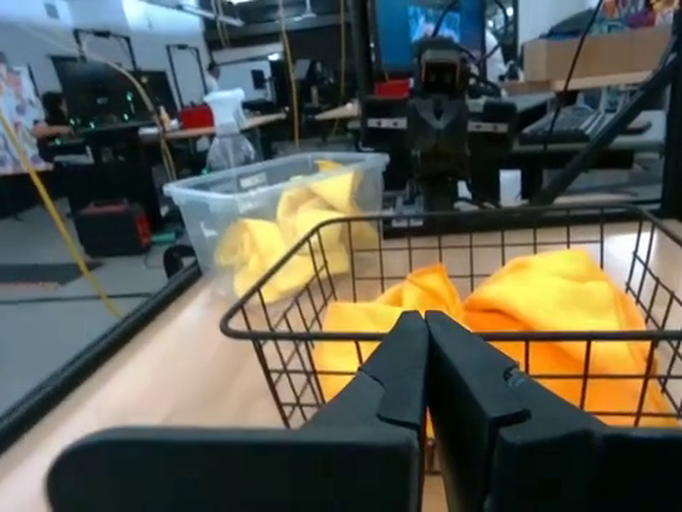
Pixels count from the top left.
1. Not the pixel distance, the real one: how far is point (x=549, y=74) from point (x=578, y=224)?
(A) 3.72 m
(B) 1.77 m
(B)
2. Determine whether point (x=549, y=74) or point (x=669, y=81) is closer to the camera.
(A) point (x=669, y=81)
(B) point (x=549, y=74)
(A)
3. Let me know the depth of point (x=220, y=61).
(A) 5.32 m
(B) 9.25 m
(A)
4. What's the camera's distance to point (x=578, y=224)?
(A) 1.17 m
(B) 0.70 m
(B)
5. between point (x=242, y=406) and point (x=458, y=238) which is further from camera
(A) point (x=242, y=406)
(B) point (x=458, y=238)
(B)
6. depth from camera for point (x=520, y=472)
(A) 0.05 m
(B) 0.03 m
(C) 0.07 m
(A)
